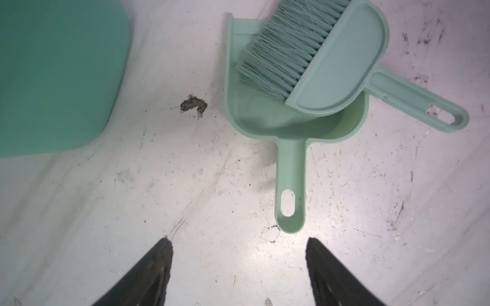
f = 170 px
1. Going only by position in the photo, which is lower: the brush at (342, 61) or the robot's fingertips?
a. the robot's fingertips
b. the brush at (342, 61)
a
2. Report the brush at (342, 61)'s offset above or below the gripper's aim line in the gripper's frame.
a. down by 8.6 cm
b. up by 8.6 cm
b
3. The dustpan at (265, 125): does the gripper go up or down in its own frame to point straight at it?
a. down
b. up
b
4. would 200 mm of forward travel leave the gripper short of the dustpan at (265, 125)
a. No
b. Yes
a
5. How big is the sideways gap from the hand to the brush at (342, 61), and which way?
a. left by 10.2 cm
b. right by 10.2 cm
b
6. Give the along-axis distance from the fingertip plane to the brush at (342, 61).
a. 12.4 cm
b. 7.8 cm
a
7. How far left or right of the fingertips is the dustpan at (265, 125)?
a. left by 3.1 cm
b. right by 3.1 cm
b
